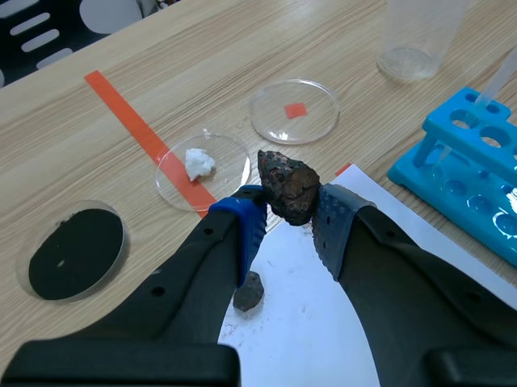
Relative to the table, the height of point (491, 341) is 6.6 inches.
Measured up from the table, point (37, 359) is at 7.3 inches.
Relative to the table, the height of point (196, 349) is 7.2 inches.
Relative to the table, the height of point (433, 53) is 1.3 inches.
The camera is 9.4 inches above the table.
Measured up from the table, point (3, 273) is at 0.0 inches.
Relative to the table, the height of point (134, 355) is 7.2 inches.
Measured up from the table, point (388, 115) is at 0.0 inches.
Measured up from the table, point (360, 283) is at 5.0 inches.
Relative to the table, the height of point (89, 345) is 7.2 inches.
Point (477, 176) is 0.6 inches above the table.
